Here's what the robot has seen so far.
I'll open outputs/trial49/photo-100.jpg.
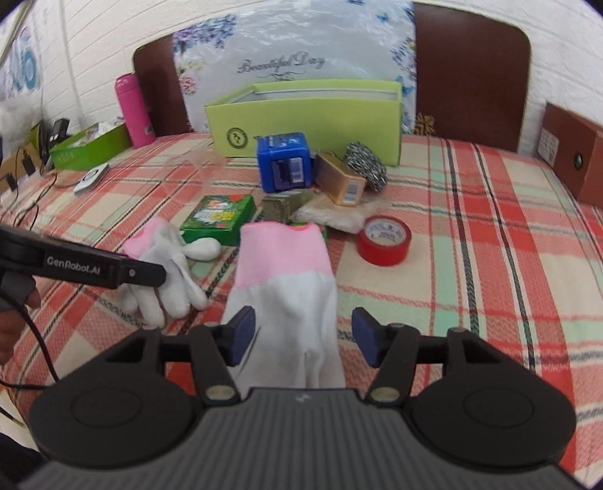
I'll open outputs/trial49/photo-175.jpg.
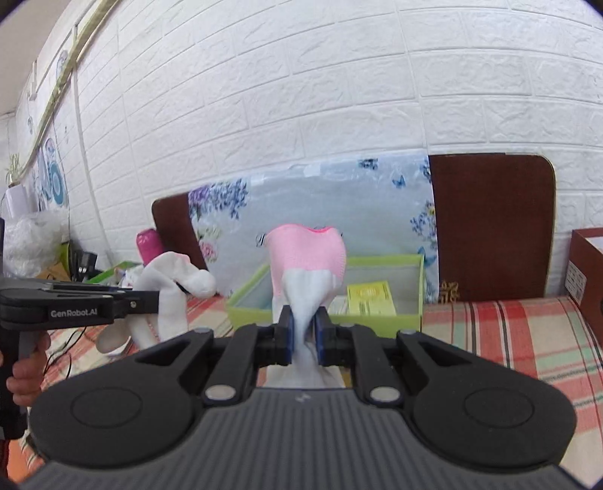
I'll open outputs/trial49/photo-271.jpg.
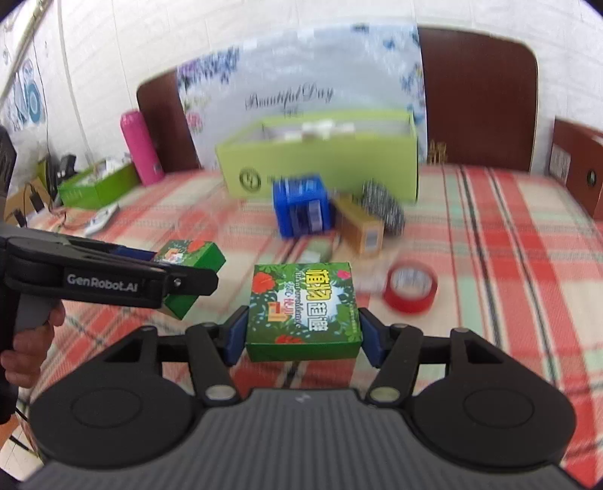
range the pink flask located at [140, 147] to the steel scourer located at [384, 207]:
58.7 cm
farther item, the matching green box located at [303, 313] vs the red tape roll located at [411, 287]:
The red tape roll
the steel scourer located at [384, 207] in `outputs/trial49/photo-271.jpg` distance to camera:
29.3 cm
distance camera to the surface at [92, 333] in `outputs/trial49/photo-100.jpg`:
18.7 cm
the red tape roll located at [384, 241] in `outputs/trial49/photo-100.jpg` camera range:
22.6 cm
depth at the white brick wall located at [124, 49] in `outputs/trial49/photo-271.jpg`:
49.4 cm
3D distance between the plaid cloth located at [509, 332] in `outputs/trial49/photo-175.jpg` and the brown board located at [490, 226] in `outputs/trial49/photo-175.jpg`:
16.4 cm
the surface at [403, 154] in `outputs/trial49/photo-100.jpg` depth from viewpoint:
37.4 cm
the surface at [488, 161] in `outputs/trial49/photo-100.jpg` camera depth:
34.5 cm
